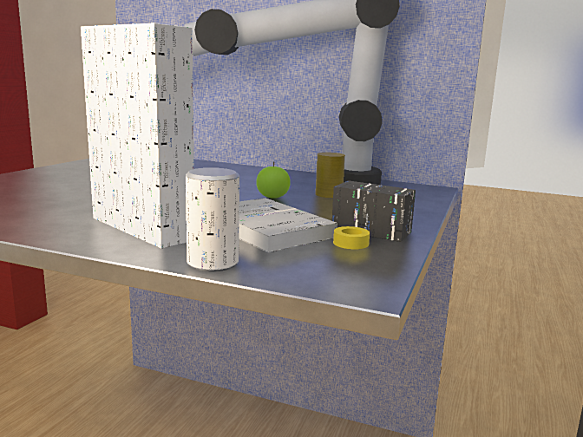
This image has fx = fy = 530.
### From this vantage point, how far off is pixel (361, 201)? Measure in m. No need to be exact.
Around 0.83 meters.

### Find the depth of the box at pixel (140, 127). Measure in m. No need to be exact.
The depth is 0.73 meters.

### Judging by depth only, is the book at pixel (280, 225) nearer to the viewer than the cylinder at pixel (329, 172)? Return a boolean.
True

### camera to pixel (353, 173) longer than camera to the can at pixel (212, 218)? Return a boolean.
True

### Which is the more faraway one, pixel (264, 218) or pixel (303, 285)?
Pixel (264, 218).

